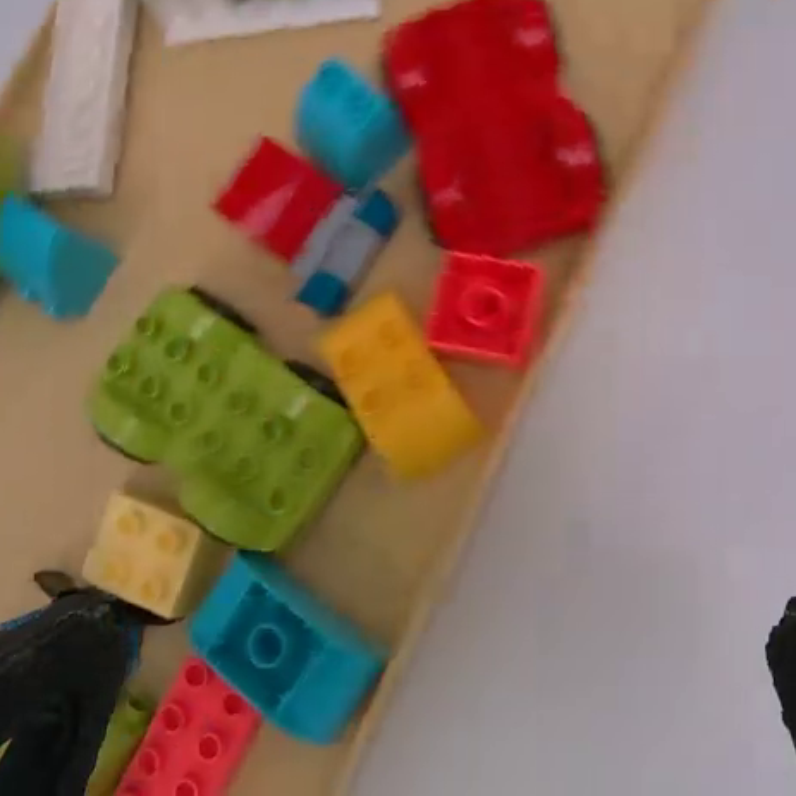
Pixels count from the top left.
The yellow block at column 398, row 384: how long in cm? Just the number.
6.0

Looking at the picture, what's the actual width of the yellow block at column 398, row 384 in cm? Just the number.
3.2

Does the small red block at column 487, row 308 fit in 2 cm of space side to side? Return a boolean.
False

